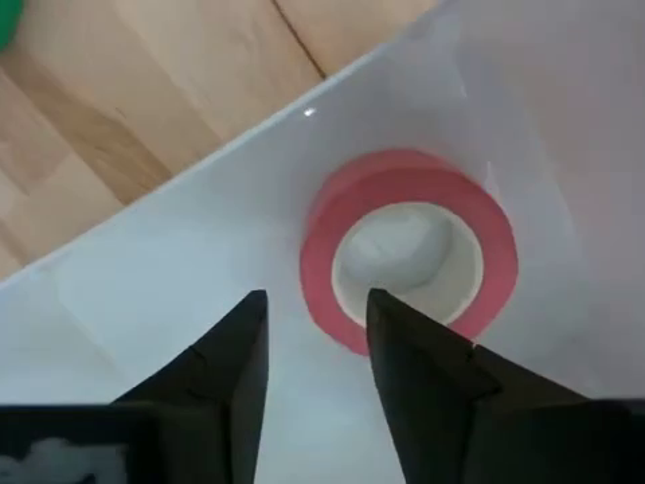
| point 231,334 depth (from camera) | 8.1 cm |
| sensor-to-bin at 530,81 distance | 13.5 cm |
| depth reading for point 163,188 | 15.0 cm |
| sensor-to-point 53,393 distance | 19.1 cm |
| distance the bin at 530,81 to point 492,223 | 4.8 cm |
